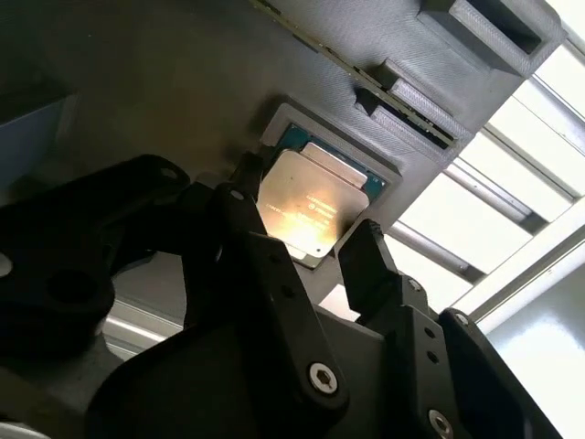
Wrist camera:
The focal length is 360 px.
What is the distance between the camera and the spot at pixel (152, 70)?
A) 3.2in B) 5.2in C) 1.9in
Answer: B
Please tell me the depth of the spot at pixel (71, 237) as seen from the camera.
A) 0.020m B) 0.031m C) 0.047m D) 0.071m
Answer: D
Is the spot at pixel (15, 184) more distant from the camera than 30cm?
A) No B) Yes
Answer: A
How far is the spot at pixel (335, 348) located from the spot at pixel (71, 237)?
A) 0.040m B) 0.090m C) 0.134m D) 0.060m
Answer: D
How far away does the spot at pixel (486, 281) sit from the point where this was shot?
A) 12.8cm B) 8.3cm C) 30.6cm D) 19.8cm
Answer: D
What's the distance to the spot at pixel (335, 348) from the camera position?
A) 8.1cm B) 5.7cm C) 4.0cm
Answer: A
